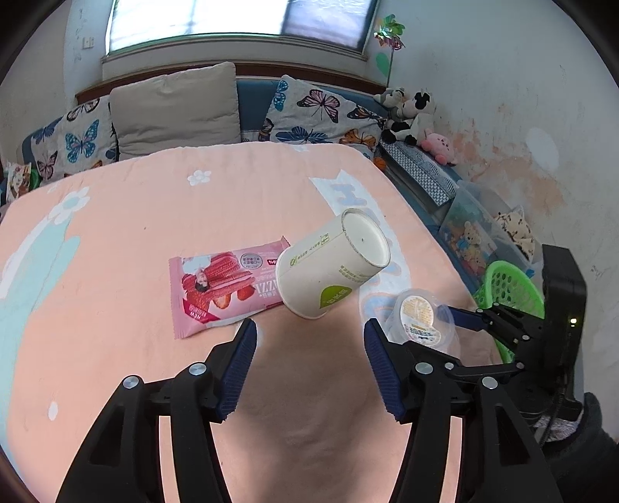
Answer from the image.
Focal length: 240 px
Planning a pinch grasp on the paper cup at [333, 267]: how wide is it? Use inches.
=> 2.2 inches
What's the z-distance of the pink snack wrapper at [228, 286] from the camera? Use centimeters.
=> 19.2 centimeters
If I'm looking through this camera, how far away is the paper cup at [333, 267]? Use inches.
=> 6.6 inches
